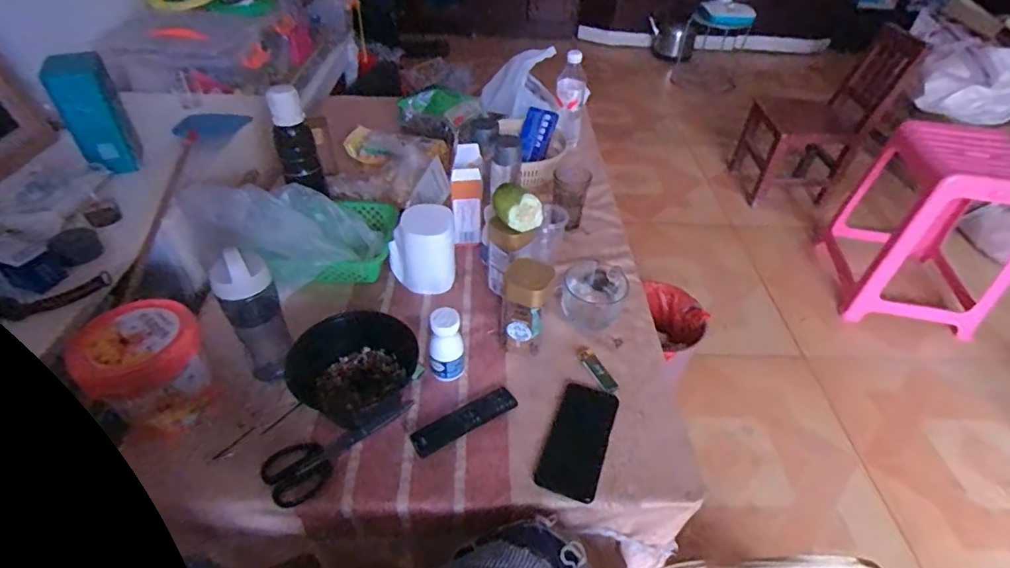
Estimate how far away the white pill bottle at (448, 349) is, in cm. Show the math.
Edge pixels: (444, 306), (447, 382)
Actual size parallel to the image plane ~ 10.7 cm
Size in the image = sqrt((447 - 444)**2 + (382 - 306)**2) = 76 px
Focal length ~ 520 px
Distance from the camera = focal length * actual size / size in the image = 520 * 10.7 / 76 = 73.2 cm
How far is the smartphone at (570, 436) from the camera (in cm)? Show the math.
Edge pixels: (591, 387), (561, 495)
Actual size parallel to the image plane ~ 15.1 cm
Size in the image = sqrt((591 - 561)**2 + (495 - 387)**2) = 112 px
Distance from the camera = focal length * actual size / size in the image = 520 * 15.1 / 112 = 70.1 cm
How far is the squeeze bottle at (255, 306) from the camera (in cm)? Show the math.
Edge pixels: (222, 250), (283, 372)
Actual size parallel to the image plane ~ 18.1 cm
Size in the image = sqrt((283 - 222)**2 + (372 - 250)**2) = 136 px
Distance from the camera = focal length * actual size / size in the image = 520 * 18.1 / 136 = 69.2 cm
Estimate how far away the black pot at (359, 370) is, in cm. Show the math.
Edge pixels: (284, 369), (417, 369)
Actual size parallel to the image plane ~ 18.9 cm
Size in the image = 417 - 284 = 133 px
Distance from the camera = focal length * actual size / size in the image = 520 * 18.9 / 133 = 73.9 cm
